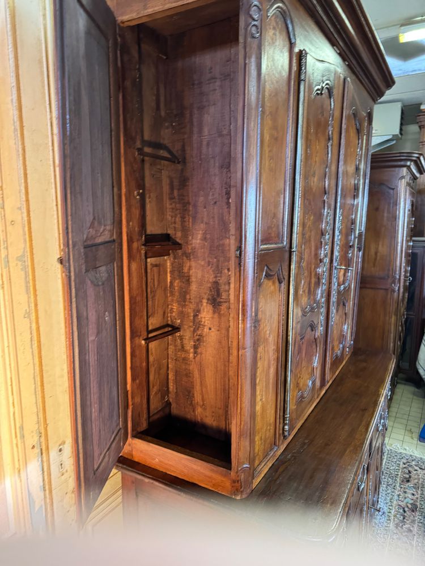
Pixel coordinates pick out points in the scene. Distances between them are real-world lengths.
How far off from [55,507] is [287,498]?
656 mm

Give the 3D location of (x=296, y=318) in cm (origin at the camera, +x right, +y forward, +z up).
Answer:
(29, 135, -12)

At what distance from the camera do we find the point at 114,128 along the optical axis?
1063mm

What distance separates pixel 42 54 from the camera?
937 millimetres

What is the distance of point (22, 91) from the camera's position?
901 mm

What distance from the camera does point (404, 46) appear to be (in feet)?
8.92

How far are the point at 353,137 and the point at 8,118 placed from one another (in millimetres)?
1521

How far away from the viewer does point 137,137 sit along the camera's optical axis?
1199 mm

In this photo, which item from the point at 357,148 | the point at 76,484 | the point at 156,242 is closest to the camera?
the point at 76,484

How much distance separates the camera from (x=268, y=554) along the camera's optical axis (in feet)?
3.50

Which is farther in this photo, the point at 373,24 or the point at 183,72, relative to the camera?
the point at 373,24

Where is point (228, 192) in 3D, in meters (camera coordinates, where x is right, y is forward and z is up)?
(0.05, 1.27, 0.30)

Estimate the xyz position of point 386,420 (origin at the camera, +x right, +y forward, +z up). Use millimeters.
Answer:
(960, 2152, -759)

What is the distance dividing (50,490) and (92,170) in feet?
2.78

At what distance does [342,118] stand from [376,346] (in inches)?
89.4

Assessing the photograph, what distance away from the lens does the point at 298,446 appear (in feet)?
4.66

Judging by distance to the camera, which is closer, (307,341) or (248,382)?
(248,382)

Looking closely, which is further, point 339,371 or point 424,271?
point 424,271

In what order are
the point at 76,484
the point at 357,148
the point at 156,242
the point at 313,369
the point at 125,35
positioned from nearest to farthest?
the point at 76,484 → the point at 125,35 → the point at 156,242 → the point at 313,369 → the point at 357,148

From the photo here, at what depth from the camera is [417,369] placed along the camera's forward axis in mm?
3699

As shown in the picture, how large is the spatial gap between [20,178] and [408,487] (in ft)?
8.82

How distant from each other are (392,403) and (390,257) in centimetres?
133

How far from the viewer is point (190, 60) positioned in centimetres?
127
